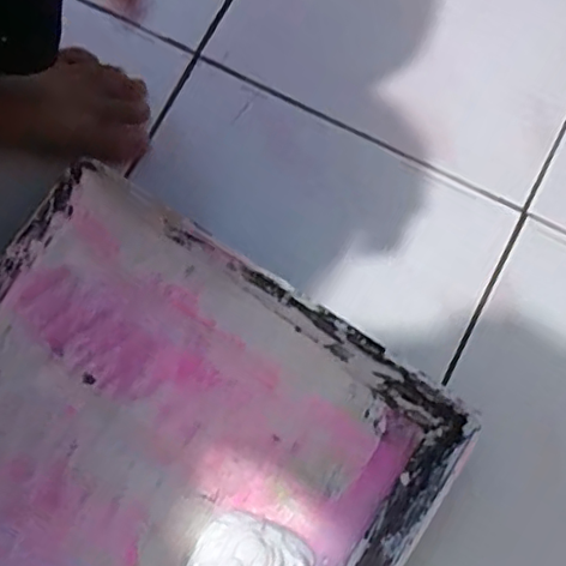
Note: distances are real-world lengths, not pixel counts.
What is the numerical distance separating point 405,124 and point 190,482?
1.110 feet

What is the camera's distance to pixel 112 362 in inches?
19.65

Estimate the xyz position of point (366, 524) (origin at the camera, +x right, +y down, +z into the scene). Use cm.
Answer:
(6.2, 18.1, 50.9)

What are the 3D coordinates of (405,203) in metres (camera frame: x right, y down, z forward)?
(0.101, -0.065, 0.587)

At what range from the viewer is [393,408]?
52.5 centimetres

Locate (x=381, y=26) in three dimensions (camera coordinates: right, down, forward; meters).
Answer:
(0.084, -0.218, 0.623)

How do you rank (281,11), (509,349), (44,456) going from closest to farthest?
1. (44,456)
2. (509,349)
3. (281,11)

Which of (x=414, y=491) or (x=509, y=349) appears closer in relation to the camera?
(x=414, y=491)

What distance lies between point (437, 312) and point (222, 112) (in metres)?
0.249

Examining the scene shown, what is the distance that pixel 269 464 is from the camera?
0.505m

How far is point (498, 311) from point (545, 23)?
0.892ft

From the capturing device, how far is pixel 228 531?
1.571ft

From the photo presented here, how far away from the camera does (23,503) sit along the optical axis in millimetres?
466

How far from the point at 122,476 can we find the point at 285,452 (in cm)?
12.1

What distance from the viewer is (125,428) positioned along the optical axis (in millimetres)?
491

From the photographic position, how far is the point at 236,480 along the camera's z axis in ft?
1.627

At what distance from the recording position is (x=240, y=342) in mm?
511

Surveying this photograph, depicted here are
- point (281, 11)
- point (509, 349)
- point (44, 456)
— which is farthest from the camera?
point (281, 11)

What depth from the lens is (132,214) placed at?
1.707ft

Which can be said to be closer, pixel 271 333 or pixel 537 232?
pixel 271 333

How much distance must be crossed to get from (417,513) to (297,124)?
1.080ft

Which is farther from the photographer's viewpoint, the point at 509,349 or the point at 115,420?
the point at 509,349

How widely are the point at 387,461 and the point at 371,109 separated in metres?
0.289
